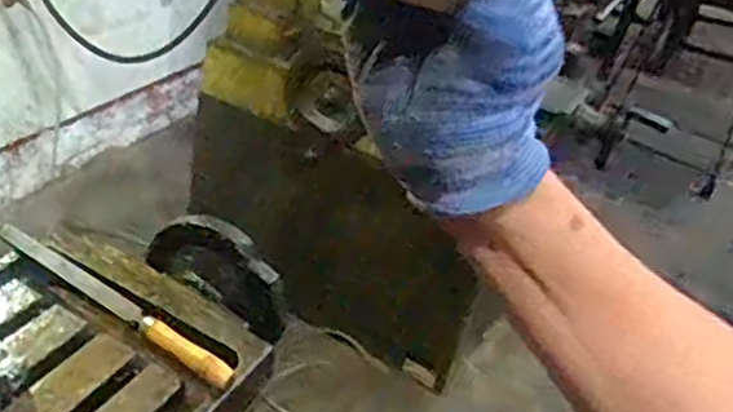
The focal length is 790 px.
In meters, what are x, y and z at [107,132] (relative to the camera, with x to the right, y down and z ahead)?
(-0.819, -0.234, 2.423)

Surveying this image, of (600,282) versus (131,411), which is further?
(131,411)

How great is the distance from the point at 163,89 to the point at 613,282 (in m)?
2.32

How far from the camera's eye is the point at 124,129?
8.095 ft

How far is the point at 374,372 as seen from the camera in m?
1.86

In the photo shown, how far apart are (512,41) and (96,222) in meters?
2.23

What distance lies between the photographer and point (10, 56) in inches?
75.77

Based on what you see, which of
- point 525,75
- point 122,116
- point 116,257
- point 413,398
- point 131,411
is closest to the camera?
point 525,75

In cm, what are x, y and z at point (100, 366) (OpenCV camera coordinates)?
(-19.4, 11.8, 56.0)

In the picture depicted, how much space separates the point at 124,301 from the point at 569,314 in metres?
0.39

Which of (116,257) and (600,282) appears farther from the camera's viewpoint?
(116,257)

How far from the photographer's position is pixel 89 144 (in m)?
2.31

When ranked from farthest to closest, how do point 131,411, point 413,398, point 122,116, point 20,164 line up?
point 122,116 → point 20,164 → point 413,398 → point 131,411

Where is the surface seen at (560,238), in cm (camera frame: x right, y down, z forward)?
(7.3, 1.2, 33.2)

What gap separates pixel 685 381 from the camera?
36.5 cm

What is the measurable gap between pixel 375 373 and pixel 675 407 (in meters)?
1.53

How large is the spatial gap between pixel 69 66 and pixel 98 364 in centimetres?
182.1

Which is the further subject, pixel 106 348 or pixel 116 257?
pixel 116 257

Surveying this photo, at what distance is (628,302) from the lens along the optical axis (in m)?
0.36

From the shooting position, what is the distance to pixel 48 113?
6.939 feet

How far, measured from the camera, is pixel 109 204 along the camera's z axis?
2.37 meters

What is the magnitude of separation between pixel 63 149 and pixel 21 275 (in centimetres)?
167.9

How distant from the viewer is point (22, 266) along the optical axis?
0.64 m
